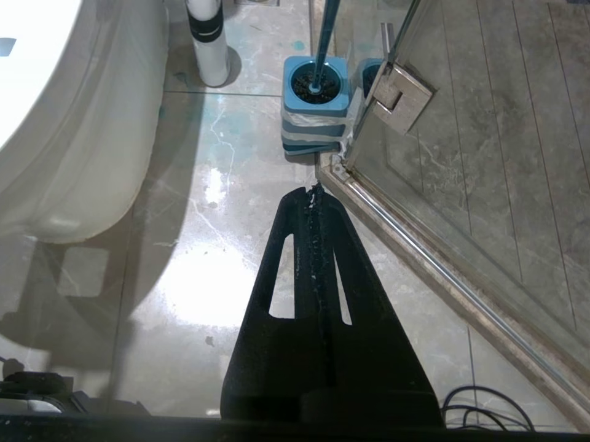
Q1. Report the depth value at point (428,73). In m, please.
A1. 0.415 m

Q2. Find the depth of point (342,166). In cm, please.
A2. 67.5 cm

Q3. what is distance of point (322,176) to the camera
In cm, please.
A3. 69.8 cm

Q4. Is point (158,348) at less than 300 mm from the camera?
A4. no

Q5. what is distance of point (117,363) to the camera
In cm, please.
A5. 61.2 cm

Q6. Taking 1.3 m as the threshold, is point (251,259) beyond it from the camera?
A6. no

